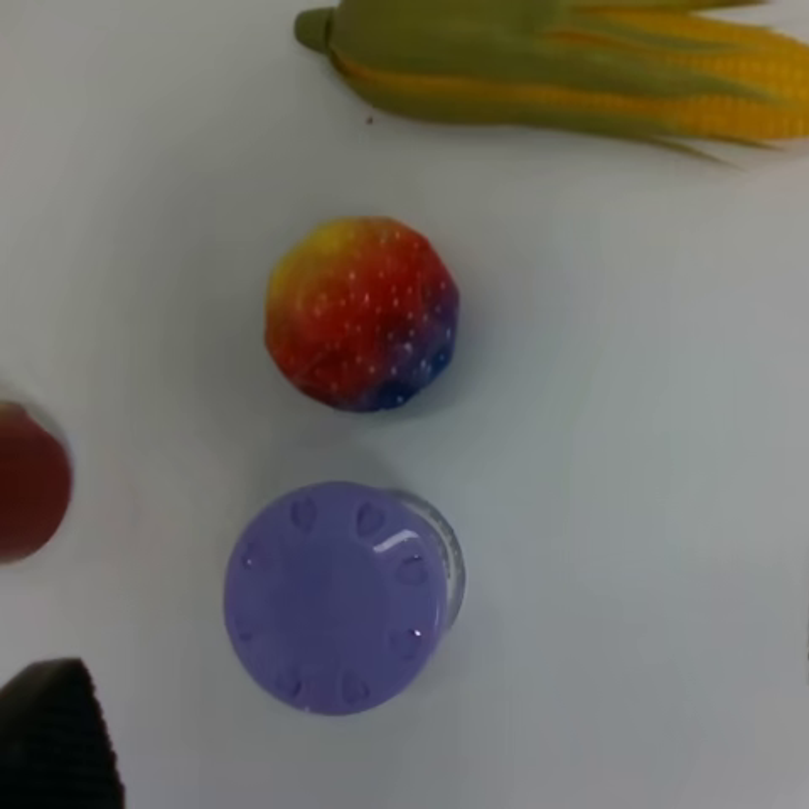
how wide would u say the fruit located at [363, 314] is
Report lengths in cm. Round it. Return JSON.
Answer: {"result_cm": 7}
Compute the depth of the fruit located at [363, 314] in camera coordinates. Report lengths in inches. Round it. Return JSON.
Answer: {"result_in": 13}
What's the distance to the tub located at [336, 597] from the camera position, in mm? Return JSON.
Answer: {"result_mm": 343}
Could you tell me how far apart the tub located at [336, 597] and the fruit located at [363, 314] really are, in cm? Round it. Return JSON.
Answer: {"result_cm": 10}
